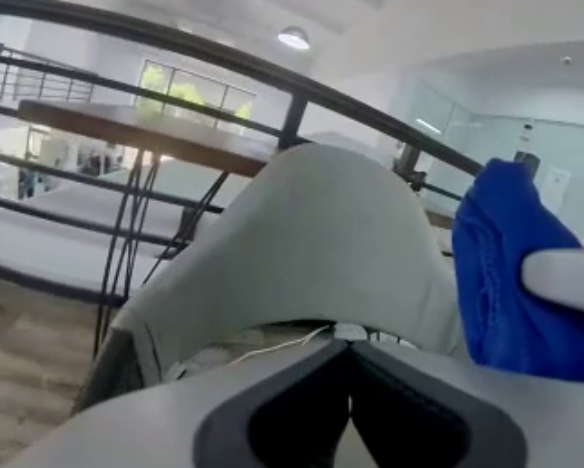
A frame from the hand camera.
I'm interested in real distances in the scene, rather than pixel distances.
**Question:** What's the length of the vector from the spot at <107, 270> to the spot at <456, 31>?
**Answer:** 131.5 inches.

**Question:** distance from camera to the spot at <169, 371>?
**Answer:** 10.3 inches.

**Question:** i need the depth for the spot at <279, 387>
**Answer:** 2.9 inches.

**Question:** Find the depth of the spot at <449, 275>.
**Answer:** 15.8 inches.

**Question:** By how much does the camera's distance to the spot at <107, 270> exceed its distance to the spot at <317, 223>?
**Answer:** 24.4 inches.

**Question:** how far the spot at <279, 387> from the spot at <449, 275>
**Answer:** 16.6 inches.

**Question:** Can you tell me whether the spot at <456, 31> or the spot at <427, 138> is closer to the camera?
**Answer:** The spot at <427, 138>.

